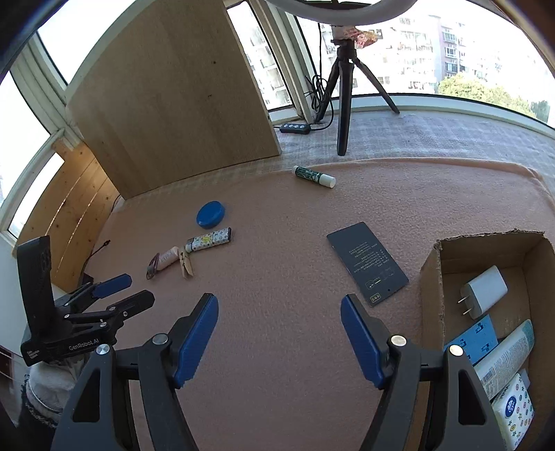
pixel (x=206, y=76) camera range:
26.9 cm
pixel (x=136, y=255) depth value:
38.0 cm
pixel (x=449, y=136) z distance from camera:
26.6 cm
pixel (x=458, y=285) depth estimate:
15.9 cm
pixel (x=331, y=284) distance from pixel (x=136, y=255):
39.2 cm
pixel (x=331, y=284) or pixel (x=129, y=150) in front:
pixel (x=331, y=284)
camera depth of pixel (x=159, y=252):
35.3 cm
